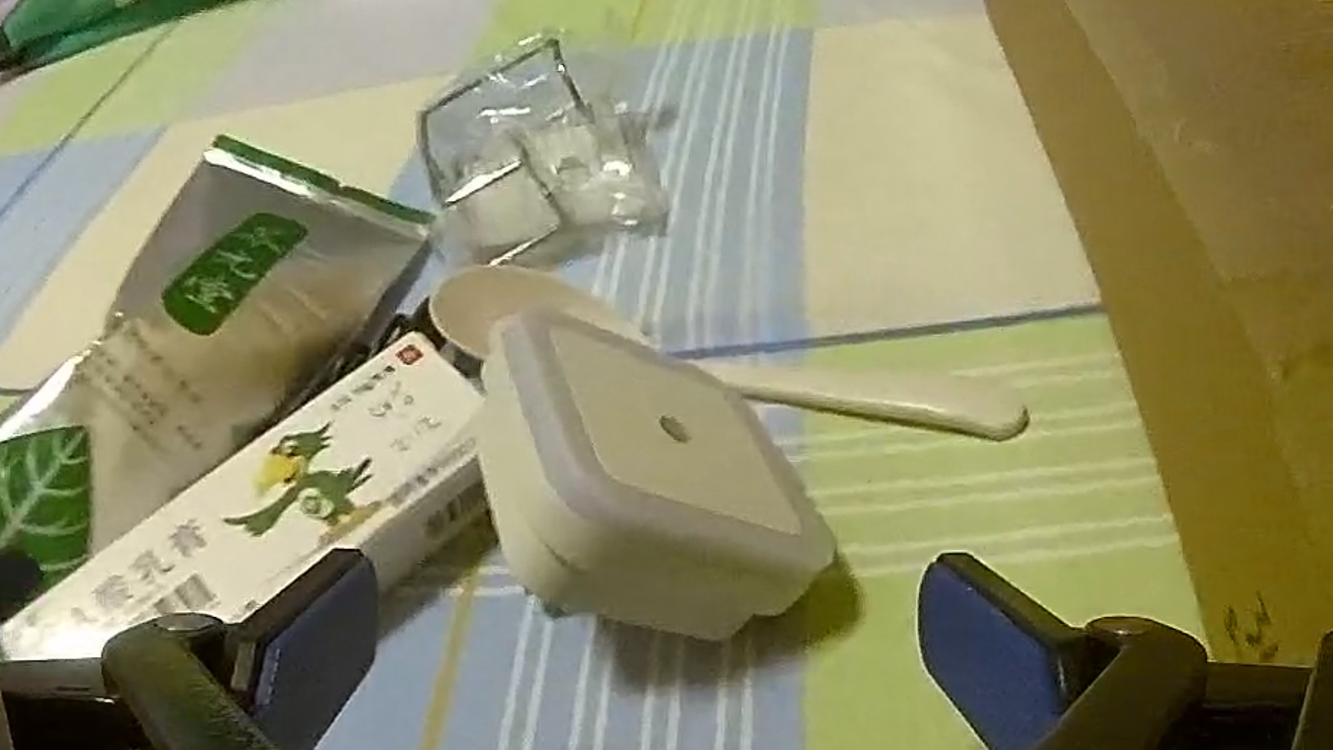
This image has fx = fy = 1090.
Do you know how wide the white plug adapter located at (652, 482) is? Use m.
0.074m
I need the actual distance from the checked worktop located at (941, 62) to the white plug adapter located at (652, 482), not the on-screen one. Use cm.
23.9cm
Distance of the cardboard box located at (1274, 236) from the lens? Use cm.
14.2cm
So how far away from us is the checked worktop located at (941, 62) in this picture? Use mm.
371mm
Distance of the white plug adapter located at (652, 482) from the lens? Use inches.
7.6in
